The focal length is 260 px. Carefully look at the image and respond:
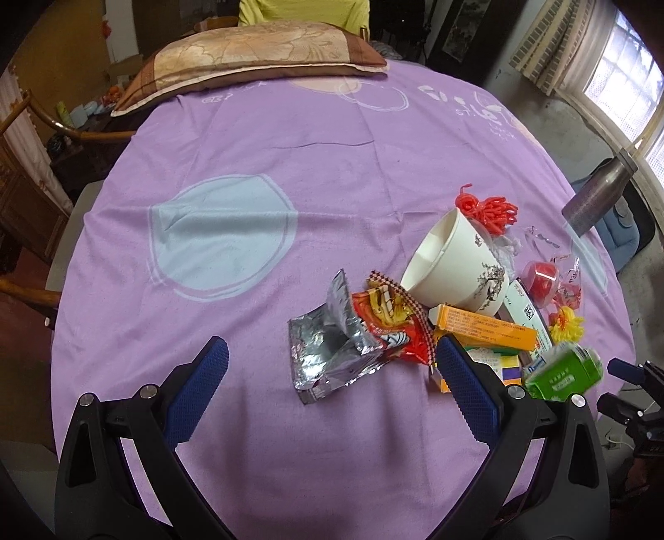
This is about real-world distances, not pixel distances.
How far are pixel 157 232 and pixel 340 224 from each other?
0.611ft

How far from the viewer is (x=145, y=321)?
0.174 meters

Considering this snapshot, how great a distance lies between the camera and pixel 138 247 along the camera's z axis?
0.204 meters

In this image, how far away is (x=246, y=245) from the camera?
8.83 inches

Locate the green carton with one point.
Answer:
(562, 372)

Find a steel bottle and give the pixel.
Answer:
(598, 193)

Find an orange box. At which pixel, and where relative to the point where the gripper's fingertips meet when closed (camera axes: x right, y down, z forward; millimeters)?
(486, 328), offset (129, 18, 53)

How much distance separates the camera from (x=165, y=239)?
0.698 feet

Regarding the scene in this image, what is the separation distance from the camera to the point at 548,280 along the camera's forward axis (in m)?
0.206

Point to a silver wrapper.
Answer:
[328, 349]

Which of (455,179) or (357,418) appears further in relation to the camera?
(455,179)

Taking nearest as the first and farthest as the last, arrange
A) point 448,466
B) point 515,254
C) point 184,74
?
point 448,466 → point 515,254 → point 184,74

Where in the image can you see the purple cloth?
[257,137]

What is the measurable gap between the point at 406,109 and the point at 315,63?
0.212 metres

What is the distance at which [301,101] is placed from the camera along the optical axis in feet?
1.204

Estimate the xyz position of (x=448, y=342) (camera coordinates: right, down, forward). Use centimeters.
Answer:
(4.9, 3.3, 9.8)

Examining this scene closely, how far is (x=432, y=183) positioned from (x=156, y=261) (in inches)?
12.99

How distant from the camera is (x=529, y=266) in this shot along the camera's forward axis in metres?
0.248

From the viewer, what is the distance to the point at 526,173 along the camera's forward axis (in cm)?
37.6

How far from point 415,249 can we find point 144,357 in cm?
26.7

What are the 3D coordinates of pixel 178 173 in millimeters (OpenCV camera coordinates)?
(-187, -112, 255)

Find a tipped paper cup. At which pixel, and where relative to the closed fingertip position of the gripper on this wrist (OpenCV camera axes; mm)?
(457, 266), offset (96, -35, 51)

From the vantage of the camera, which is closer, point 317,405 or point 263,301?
point 317,405
